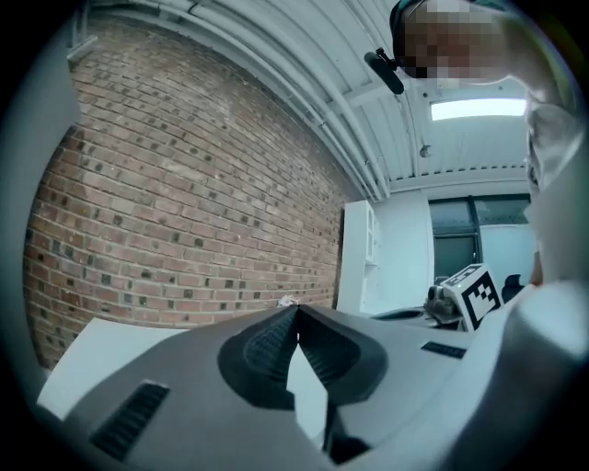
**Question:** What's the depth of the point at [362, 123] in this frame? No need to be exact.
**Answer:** About 144 centimeters.

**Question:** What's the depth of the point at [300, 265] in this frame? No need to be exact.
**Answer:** About 105 centimeters.

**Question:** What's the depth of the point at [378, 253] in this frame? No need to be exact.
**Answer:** About 192 centimeters.

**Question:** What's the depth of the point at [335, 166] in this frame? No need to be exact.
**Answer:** About 165 centimeters.

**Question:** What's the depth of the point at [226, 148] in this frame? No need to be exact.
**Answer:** About 66 centimeters.

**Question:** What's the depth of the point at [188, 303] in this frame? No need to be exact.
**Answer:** About 50 centimeters.

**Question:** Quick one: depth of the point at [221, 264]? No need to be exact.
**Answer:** About 63 centimeters.

